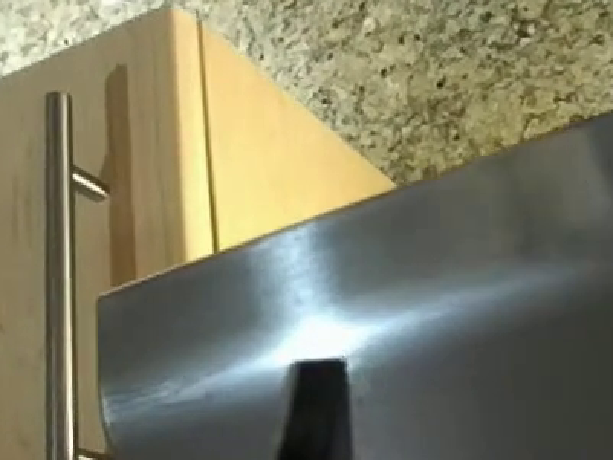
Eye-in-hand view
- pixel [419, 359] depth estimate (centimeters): 25.5
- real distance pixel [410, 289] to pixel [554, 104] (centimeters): 53.0
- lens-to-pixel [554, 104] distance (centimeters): 75.1
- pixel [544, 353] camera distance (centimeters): 25.0
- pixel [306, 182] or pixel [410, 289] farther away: pixel [306, 182]
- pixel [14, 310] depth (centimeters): 51.8
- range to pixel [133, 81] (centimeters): 52.1
